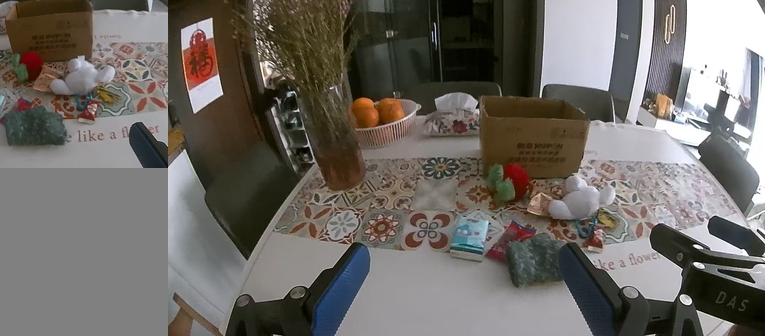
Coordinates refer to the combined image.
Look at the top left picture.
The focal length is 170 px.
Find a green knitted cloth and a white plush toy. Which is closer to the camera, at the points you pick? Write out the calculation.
Green knitted cloth: pixel (34, 129), depth ≈ 32.1 cm
White plush toy: pixel (81, 78), depth ≈ 37.8 cm
Depths: 32.1 < 37.8
Closer to the camera: green knitted cloth
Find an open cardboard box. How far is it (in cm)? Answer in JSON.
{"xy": [50, 30], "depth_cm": 43.1}
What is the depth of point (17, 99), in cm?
41.8
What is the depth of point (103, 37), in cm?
59.3
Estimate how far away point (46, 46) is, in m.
0.468
